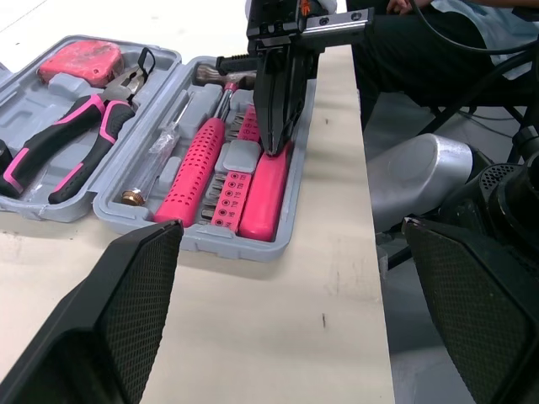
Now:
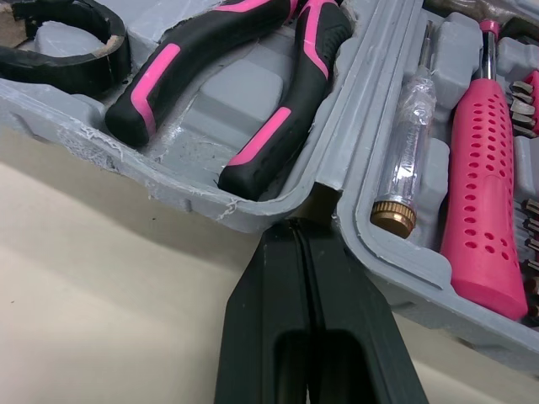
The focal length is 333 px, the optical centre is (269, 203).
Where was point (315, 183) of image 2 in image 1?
[86, 191]
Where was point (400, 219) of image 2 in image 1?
[132, 198]
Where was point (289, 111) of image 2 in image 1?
[82, 164]
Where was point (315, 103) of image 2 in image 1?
[101, 156]
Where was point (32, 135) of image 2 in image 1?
out of view
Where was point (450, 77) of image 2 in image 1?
[186, 123]
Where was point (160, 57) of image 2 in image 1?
[18, 155]
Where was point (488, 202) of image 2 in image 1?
[181, 180]
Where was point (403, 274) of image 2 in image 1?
[121, 218]
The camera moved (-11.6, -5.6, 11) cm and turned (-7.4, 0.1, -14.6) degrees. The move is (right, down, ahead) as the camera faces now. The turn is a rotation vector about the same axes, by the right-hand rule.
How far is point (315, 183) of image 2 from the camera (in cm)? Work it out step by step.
Same point in image 1: (86, 191)
Lens distortion: small
Without the rotation = (86, 191) rotated by (7.4, -0.1, 14.6) degrees = (96, 101)
Disparity in x = 96 - 315 = -219 px
Pixels from centre = 96 - 269 = -173 px
Depth = (focal length * move right - pixels from centre * move ahead) / disparity = (333 * (-11.6) - (-173) * 11) / (-219) = (-3862.8 - (-1903)) / (-219) = -1959.8 / (-219) = 8.9 cm
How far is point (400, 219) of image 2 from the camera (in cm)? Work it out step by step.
Same point in image 1: (132, 198)
Lens distortion: small
Without the rotation = (132, 198) rotated by (7.4, -0.1, 14.6) degrees = (140, 120)
Disparity in x = 140 - 400 = -260 px
Pixels from centre = 140 - 269 = -129 px
Depth = (focal length * move right - pixels from centre * move ahead) / disparity = (333 * (-11.6) - (-129) * 11) / (-260) = (-3862.8 - (-1419)) / (-260) = -2443.8 / (-260) = 9.4 cm
